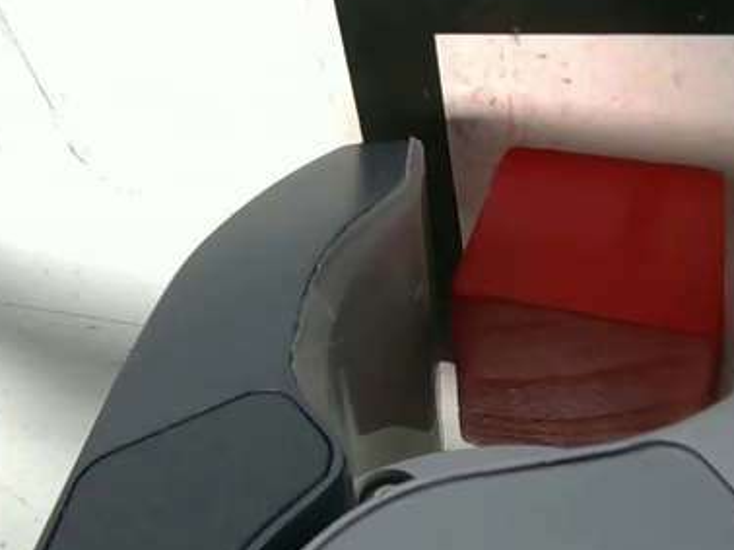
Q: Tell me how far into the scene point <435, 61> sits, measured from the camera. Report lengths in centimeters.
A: 13.5 cm
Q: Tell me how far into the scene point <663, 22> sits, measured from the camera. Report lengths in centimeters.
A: 11.6 cm
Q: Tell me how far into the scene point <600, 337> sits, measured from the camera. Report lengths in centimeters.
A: 11.0 cm
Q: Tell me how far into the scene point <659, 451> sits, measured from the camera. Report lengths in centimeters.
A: 6.1 cm
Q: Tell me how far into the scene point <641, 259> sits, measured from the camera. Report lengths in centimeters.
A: 11.6 cm
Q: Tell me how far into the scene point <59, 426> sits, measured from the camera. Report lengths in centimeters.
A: 29.6 cm
